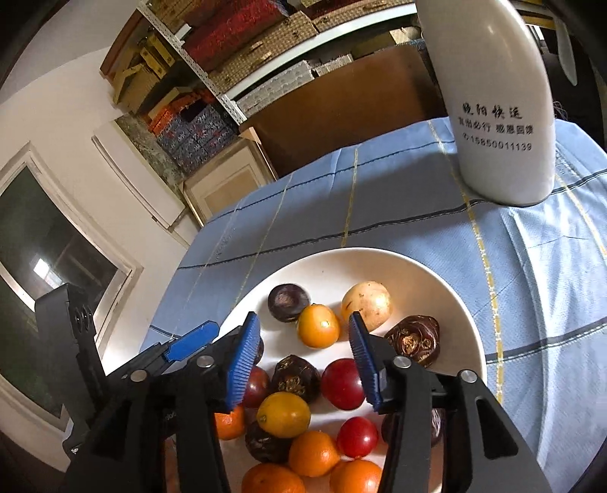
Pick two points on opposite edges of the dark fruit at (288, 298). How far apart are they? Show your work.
Real size: about 4.0 cm
Opposite edges: (274, 316), (299, 286)
Size in pixels = sqrt((299 - 274)^2 + (316 - 286)^2) = 39 px
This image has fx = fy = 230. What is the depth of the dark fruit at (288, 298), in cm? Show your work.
Depth = focal length * real size / size in pixels = 230 * 4.0 / 39 = 23.6 cm
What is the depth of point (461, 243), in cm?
19.3
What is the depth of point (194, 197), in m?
1.293
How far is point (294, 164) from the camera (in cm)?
106.1
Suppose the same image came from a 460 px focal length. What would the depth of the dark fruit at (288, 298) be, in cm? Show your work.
Depth = focal length * real size / size in pixels = 460 * 4.0 / 39 = 47.2 cm
